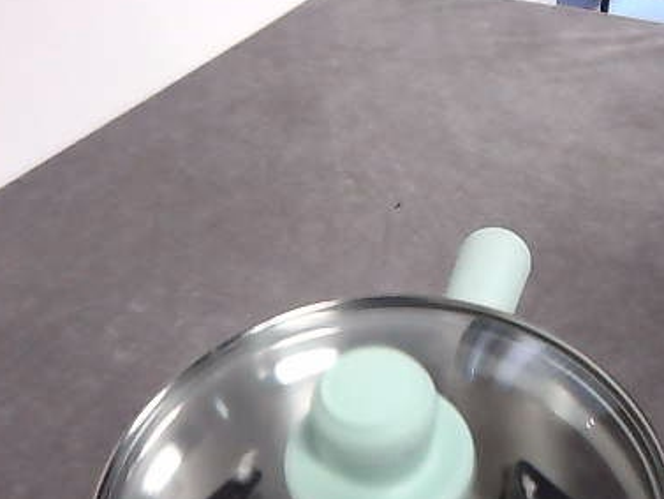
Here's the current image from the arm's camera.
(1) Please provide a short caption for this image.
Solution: A pot with a transparent lid and mint-green fittings rests on a plain surface.
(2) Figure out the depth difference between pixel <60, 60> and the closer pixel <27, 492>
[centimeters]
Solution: 25.3
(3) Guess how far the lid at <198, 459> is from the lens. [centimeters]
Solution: 25.1
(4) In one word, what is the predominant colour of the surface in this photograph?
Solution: Grey
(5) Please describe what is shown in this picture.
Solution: The picture shows part of a pot with a clear, metal-rimmed lid, a pale green knob and a matching handle, resting on a grey surface with a white area at the upper left.
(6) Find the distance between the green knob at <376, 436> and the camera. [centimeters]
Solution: 18.4
